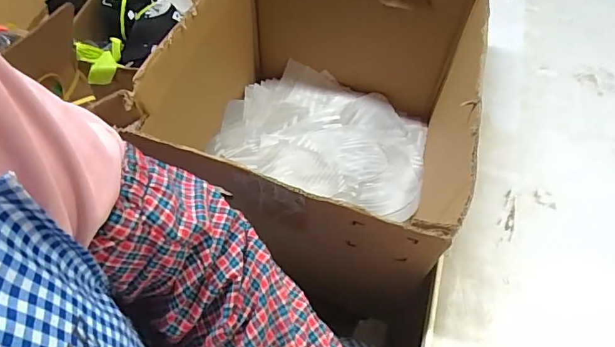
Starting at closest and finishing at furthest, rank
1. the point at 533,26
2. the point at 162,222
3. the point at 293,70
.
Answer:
1. the point at 162,222
2. the point at 533,26
3. the point at 293,70

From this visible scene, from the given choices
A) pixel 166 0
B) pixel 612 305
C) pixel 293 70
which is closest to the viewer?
pixel 612 305

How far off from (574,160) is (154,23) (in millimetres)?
1249

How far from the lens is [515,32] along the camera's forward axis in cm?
66.2

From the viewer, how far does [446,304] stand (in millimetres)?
430

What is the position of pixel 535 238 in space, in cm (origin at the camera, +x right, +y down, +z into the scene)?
(23.6, 6.6, 47.8)

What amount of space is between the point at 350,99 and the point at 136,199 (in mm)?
578

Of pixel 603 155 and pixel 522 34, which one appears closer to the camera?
pixel 603 155

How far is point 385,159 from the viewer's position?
0.73 metres

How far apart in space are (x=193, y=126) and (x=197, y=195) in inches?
14.22

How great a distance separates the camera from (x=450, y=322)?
0.42 meters

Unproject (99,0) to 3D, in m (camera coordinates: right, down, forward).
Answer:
(-0.755, -0.626, 1.465)

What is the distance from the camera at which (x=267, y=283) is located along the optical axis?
1.024 ft

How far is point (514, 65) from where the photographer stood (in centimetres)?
62.5

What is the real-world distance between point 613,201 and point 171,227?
488mm

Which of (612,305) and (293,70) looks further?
(293,70)

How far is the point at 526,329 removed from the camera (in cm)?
42.3

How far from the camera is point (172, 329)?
297 mm

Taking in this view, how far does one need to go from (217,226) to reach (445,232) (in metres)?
0.19

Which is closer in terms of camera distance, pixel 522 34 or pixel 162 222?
pixel 162 222

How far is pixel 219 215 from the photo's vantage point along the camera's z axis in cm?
31.5

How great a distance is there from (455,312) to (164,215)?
0.971ft

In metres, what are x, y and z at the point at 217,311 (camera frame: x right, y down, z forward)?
(-0.064, 0.095, 0.304)
